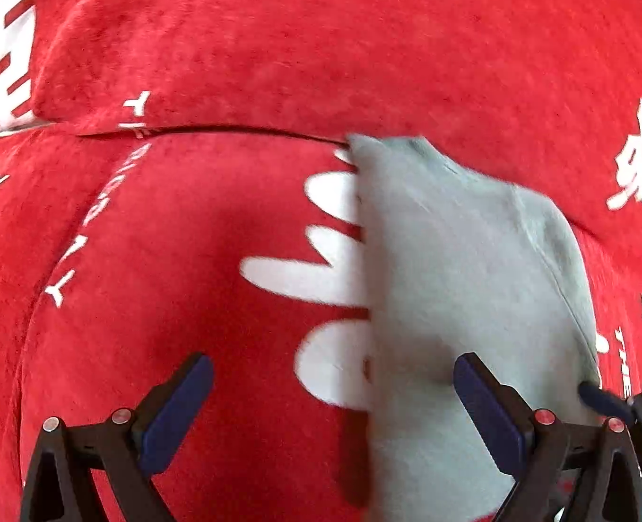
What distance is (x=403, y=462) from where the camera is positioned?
0.100 metres

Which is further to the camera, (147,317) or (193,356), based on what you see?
(147,317)

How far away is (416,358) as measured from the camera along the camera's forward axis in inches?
4.95

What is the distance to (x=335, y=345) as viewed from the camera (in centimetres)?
16.3

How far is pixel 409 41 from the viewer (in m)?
0.154

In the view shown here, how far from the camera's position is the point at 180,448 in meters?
0.116

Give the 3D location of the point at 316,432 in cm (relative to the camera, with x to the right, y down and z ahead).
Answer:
(-0.3, 9.0, 13.5)

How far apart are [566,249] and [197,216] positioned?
288 millimetres

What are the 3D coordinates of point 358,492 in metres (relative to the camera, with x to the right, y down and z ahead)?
(0.019, 0.122, 0.118)

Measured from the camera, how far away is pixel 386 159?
21.6cm

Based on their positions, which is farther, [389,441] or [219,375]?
[219,375]

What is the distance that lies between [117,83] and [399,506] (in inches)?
14.42

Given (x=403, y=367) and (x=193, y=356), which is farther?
(x=403, y=367)

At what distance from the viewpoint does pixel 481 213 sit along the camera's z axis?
200 millimetres

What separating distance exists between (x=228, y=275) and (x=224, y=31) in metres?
0.174

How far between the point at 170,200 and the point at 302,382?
165mm

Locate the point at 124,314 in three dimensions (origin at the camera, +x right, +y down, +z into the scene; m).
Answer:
(-0.124, 0.033, 0.152)

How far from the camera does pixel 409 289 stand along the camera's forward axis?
146mm

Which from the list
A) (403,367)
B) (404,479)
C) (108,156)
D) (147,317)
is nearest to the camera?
(404,479)

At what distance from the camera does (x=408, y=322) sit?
0.449 feet

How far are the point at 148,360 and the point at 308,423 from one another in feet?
0.318

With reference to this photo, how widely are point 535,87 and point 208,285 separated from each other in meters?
0.292

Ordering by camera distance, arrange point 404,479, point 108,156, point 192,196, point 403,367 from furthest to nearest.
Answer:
point 108,156
point 192,196
point 403,367
point 404,479
